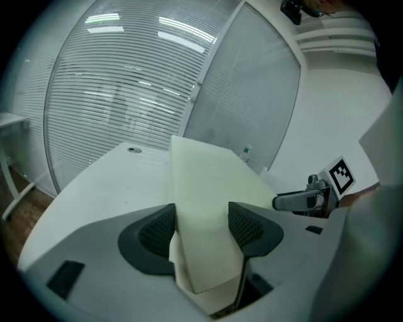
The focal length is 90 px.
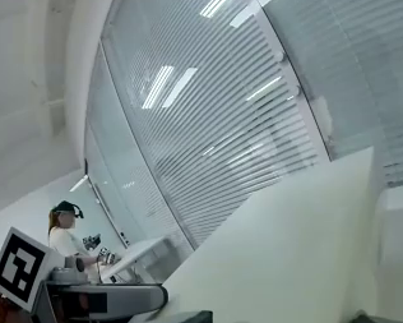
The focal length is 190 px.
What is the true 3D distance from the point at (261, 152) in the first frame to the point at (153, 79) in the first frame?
40.4 inches
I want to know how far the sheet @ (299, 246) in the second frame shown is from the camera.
4.0 inches
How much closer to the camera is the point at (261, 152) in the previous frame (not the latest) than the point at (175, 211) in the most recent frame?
18.4 inches
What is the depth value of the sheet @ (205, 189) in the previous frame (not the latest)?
4.4 inches
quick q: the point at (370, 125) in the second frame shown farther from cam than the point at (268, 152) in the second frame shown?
no
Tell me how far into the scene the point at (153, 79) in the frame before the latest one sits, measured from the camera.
14.8 inches
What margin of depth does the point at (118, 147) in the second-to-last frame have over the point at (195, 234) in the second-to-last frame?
11.5 inches
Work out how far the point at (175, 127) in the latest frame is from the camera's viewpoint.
40.1 inches
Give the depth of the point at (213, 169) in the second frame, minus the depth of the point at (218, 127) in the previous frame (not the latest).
10.5 inches
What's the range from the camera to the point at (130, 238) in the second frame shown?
121.1 inches
